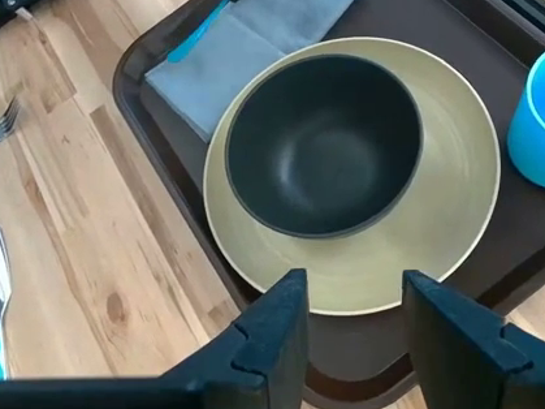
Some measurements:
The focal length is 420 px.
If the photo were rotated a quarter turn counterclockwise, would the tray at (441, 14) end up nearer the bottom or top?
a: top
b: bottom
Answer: a: top
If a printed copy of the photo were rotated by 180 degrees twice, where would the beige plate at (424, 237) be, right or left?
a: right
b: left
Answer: a: right
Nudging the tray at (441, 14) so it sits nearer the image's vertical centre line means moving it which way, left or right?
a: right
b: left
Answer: b: left
